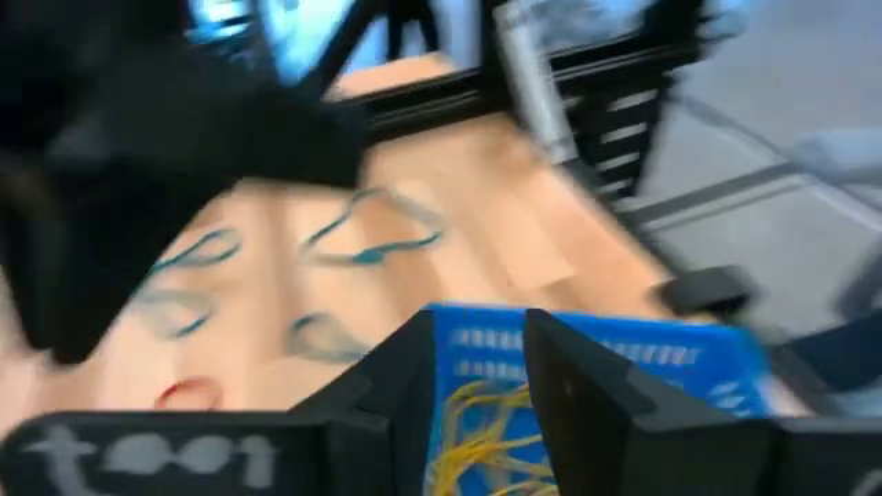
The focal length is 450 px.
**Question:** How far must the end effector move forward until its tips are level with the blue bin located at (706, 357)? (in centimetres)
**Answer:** 8.4

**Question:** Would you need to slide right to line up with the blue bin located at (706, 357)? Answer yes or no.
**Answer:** Yes

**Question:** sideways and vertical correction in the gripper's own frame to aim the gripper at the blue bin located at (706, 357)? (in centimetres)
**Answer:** right 11.4, down 6.3

